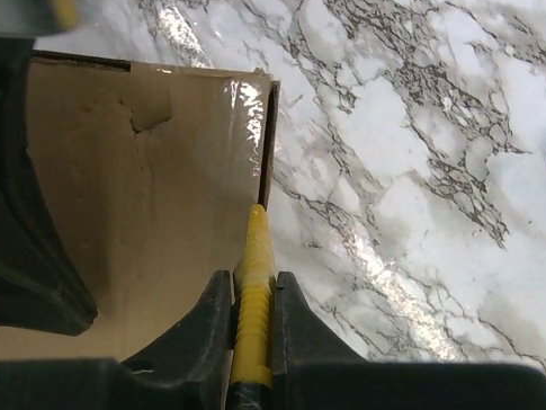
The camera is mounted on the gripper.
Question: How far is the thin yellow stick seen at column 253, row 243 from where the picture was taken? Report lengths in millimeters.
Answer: 158 mm.

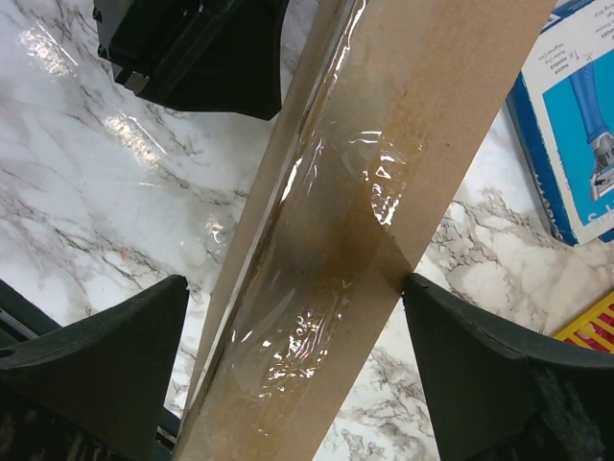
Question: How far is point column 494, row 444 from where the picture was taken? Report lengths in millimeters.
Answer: 83 mm.

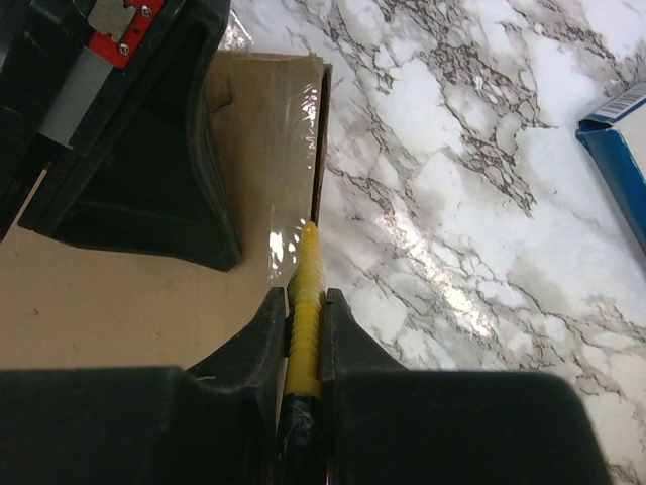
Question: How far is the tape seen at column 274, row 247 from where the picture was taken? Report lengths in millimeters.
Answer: 197 mm.

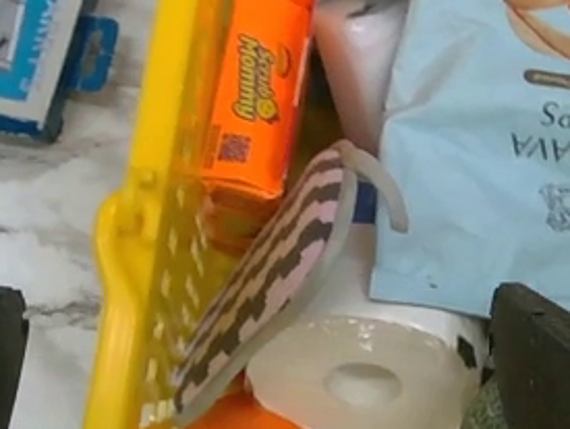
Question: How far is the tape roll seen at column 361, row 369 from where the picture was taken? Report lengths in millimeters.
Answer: 380 mm.

